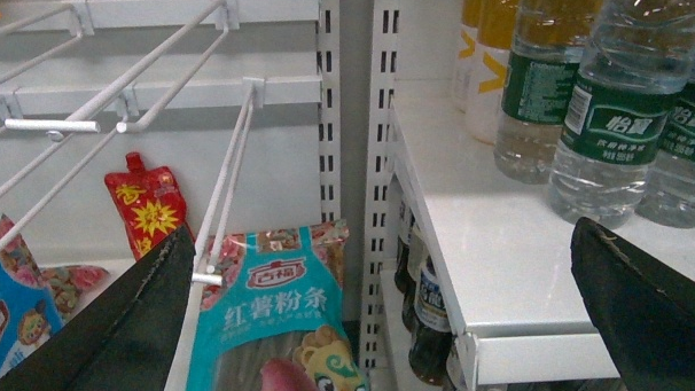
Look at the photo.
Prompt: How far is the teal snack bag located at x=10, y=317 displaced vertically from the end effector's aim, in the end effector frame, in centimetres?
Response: Down: 25.3 cm

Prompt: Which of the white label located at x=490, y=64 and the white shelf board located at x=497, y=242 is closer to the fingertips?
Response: The white shelf board

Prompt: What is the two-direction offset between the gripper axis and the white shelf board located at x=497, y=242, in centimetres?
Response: Right: 11.2 cm, down: 17.1 cm

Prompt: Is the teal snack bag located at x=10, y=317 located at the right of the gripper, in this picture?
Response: No

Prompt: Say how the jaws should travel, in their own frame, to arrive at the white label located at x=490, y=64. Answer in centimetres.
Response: Right: 13.6 cm, down: 8.6 cm, forward: 34.1 cm

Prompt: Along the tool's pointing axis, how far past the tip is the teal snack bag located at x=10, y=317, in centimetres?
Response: Roughly 18.9 cm

